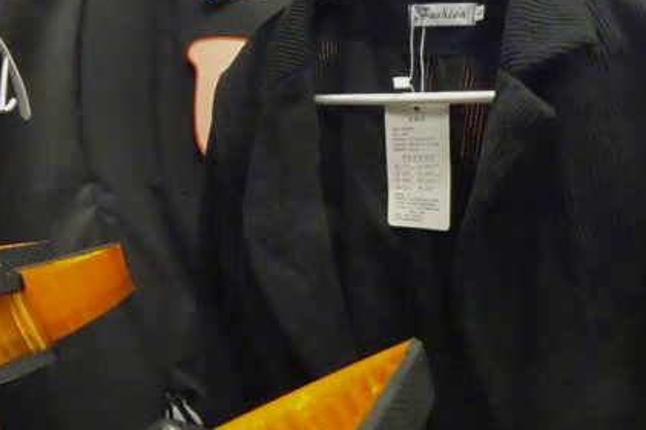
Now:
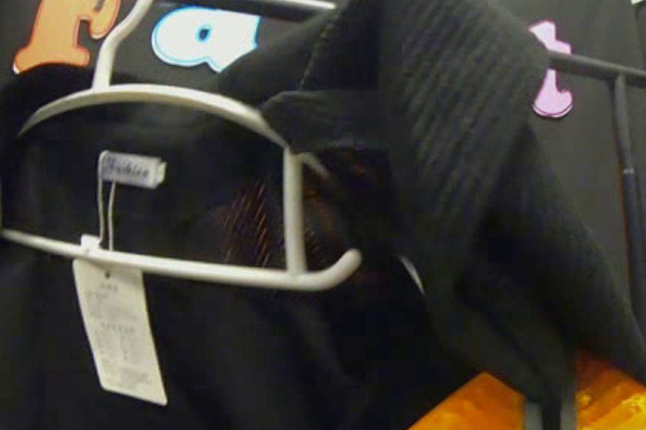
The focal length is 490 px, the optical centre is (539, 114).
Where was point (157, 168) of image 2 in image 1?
[474, 9]
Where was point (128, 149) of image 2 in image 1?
[439, 0]
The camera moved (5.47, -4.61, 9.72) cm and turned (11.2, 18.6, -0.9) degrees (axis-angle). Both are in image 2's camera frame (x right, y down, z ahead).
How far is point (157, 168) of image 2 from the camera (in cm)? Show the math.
Same point in image 1: (474, 9)
Lens distortion: too large to triangulate
Depth ≈ 18.7 cm
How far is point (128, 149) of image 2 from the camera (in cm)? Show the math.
Same point in image 1: (439, 0)
Lens distortion: too large to triangulate
Depth ≈ 18.6 cm
